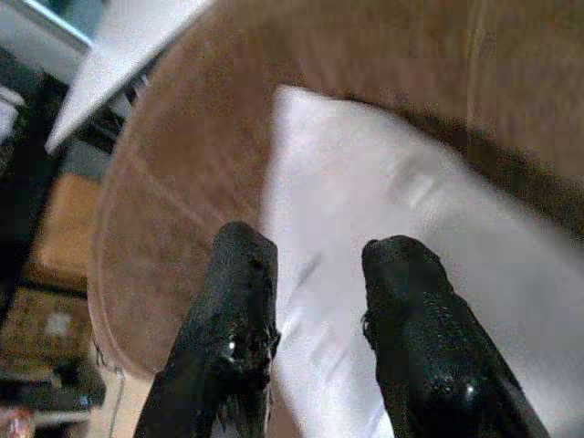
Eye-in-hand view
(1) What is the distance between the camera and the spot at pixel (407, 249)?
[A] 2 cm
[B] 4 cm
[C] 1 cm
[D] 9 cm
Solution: [D] 9 cm
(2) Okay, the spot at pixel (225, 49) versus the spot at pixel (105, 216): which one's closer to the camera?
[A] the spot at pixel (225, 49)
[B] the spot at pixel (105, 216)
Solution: [A] the spot at pixel (225, 49)
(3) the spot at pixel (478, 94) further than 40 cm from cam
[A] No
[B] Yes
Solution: [A] No
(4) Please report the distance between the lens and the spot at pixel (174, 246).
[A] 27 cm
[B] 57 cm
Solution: [B] 57 cm
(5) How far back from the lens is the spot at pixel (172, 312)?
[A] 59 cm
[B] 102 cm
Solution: [A] 59 cm
